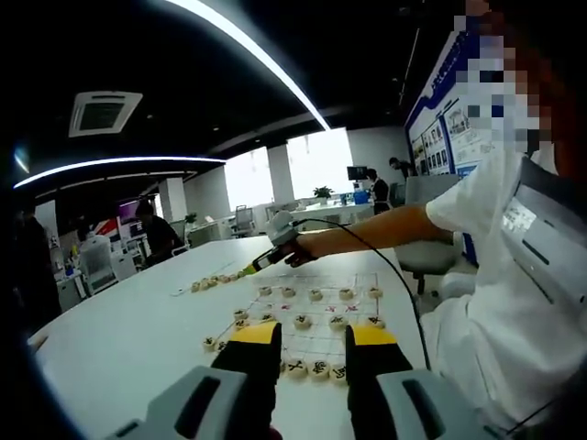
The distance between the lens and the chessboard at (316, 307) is 34 cm.
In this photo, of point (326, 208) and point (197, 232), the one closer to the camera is point (326, 208).
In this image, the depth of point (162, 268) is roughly 77 cm.
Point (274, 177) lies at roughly 517 cm from the camera.
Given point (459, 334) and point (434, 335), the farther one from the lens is point (434, 335).
